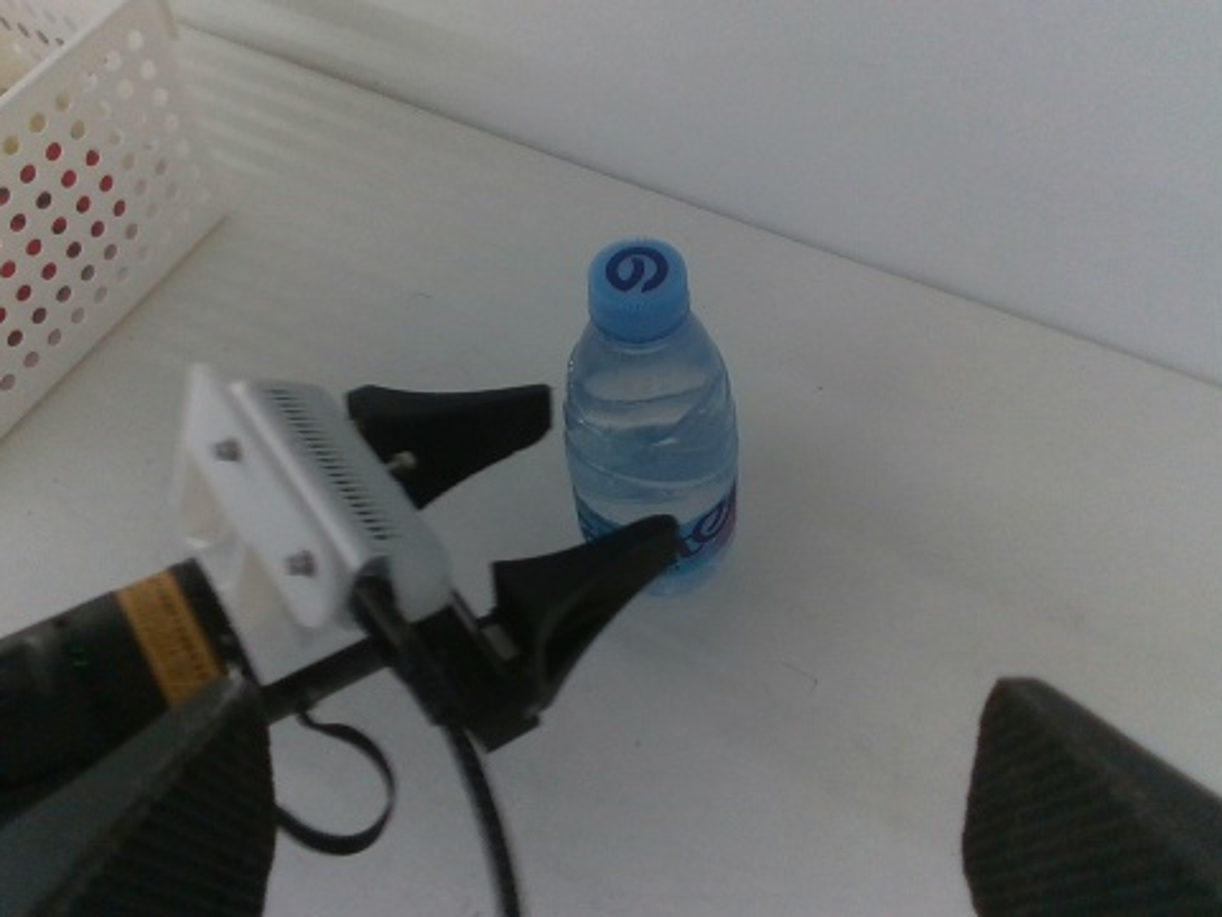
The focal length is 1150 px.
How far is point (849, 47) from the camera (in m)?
0.481
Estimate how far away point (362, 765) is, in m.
0.441
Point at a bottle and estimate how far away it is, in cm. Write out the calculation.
Location: (650, 429)
Edges: (567, 422), (734, 411)
Size in pixels = √((734 - 567)² + (422 - 411)²) = 167 px
Real size ≈ 5.8 cm
Depth = focal length · real size / size in pixels = 1150 · 5.8 / 167 = 39.9 cm
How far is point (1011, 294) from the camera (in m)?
0.538
